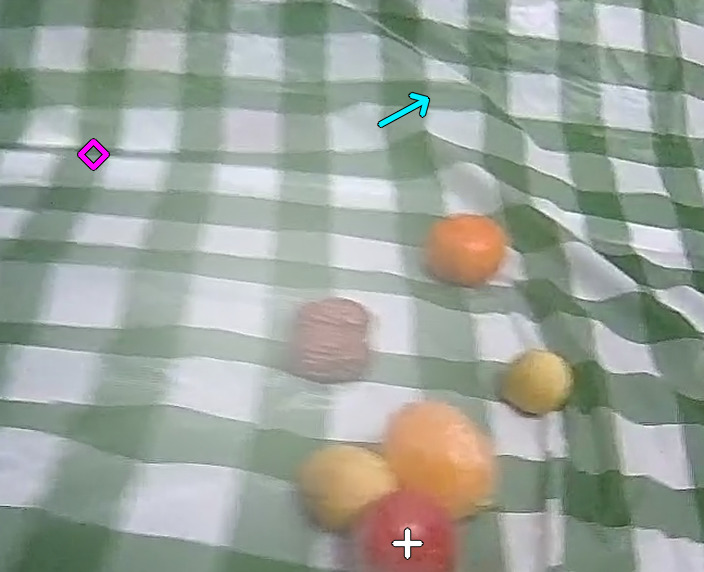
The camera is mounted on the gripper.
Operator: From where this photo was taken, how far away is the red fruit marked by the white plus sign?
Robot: 215 millimeters
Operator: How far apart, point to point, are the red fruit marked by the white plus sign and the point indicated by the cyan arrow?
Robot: 318 millimeters
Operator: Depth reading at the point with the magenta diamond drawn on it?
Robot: 440 millimeters
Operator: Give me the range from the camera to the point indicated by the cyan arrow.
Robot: 474 millimeters
